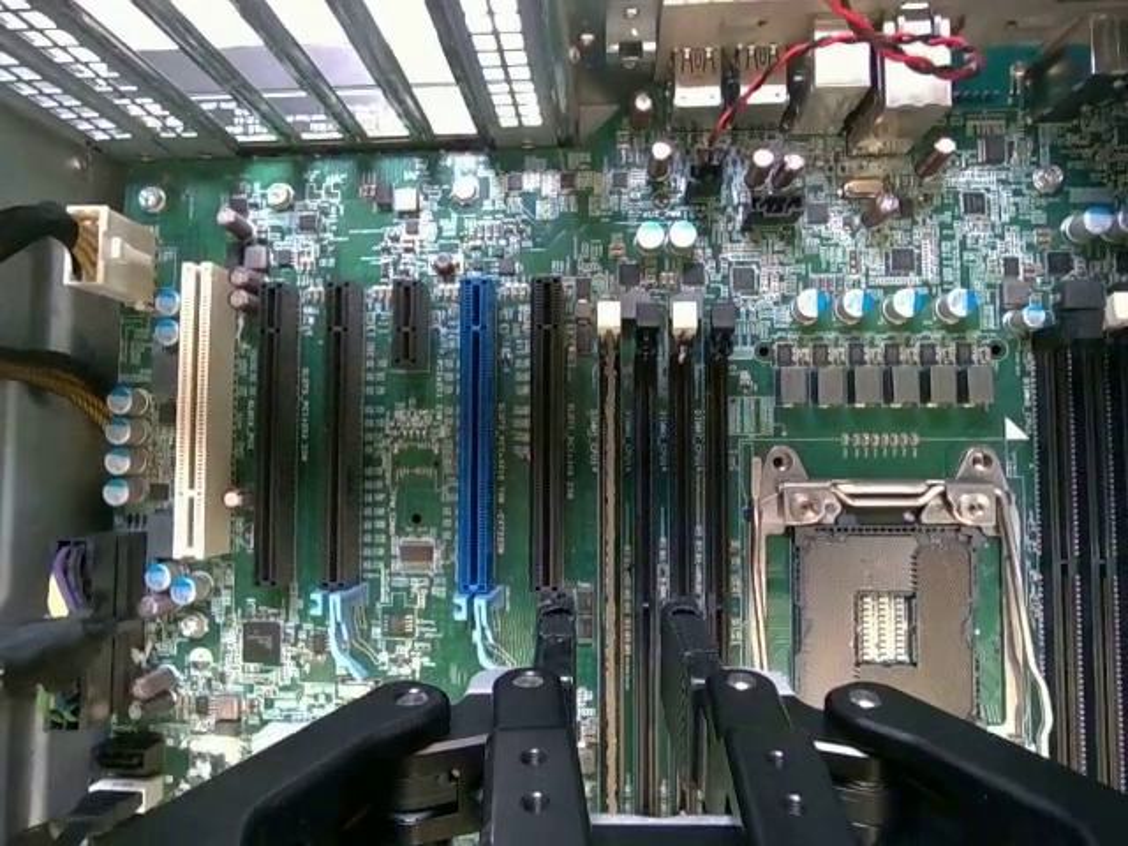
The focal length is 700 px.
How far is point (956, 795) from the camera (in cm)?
8.5
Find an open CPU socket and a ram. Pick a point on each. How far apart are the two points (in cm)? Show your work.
Open CPU socket: pixel (882, 600), depth ~ 19.3 cm
Ram: pixel (608, 494), depth ~ 19.8 cm
Offset across the image ~ 8.2 cm
Depth offset = 19.8 - 19.3 = 0.5 cm
Straight-line distance = sqrt(offset across the image**2 + depth offset**2) = sqrt(8.2**2 + 0.5**2) = 8.2 cm
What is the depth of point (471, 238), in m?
0.21
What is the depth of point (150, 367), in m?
0.21
